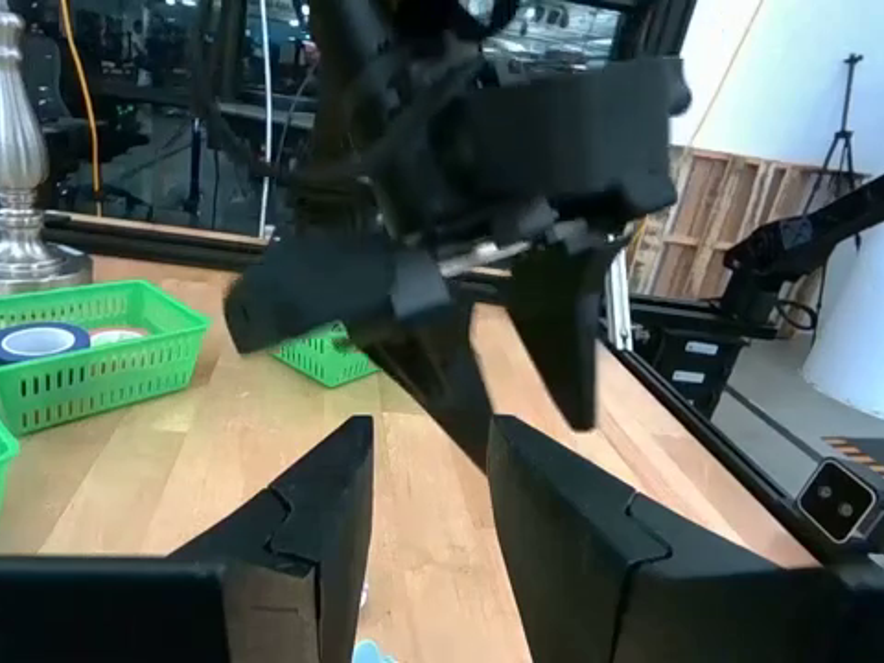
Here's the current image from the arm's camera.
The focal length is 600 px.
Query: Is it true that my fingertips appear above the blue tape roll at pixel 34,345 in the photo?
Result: no
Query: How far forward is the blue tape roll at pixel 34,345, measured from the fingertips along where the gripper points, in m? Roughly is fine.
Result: 0.28 metres
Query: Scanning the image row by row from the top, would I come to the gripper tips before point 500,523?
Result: yes
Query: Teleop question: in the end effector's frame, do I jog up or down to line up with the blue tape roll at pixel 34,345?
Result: down
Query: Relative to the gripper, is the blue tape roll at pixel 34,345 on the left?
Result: yes
